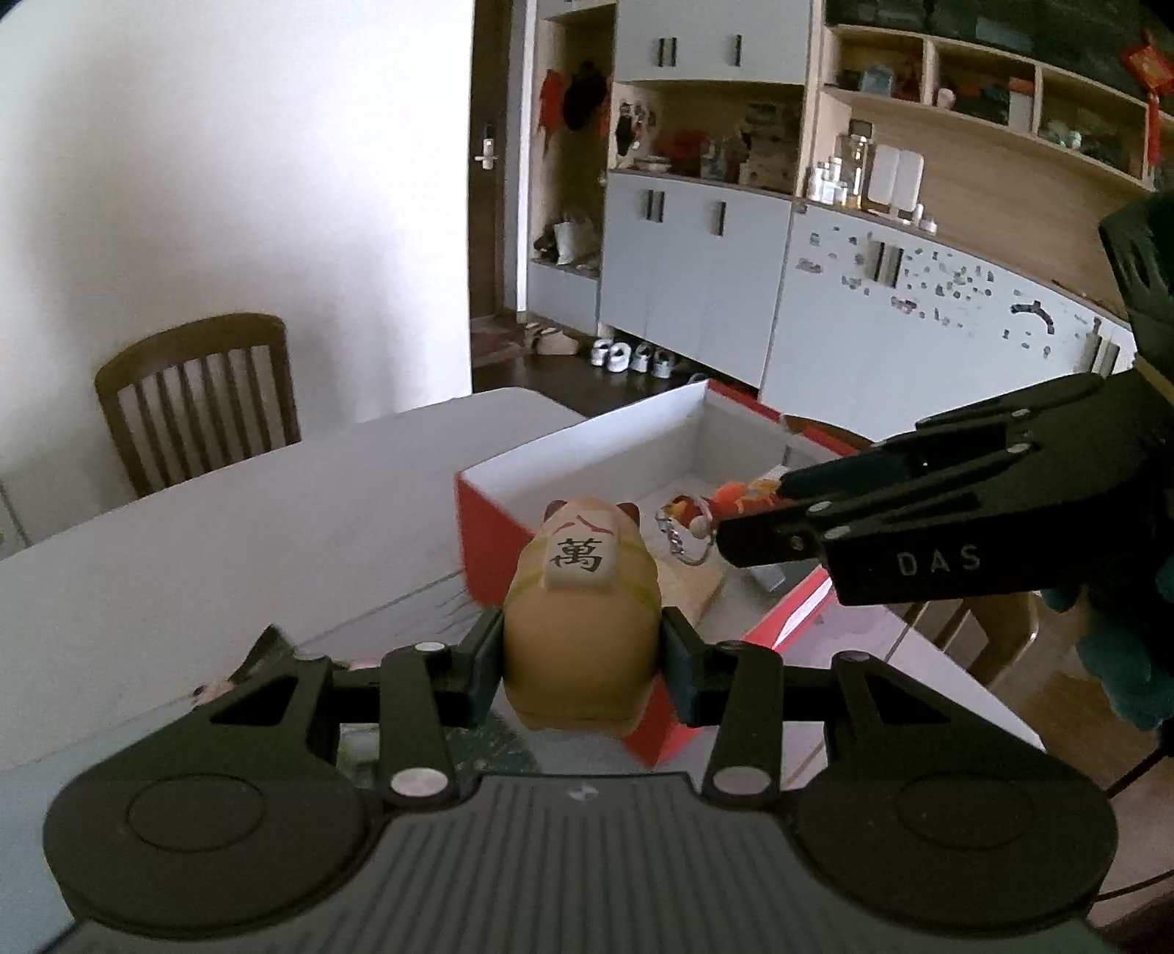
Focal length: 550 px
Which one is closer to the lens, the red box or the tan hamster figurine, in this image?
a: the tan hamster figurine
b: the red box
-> a
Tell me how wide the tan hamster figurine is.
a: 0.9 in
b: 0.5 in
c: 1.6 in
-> c
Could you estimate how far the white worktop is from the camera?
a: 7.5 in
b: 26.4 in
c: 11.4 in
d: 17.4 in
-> d
